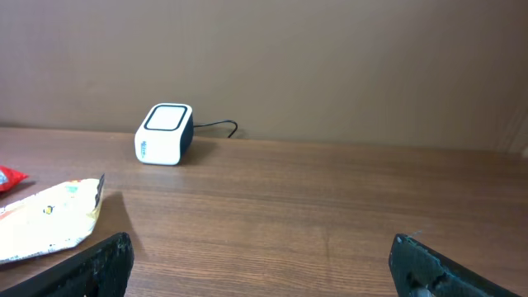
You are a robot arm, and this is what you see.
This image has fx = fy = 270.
What about the snack bag near 48,221, within 82 cm of the jaw tips?
Answer: yes
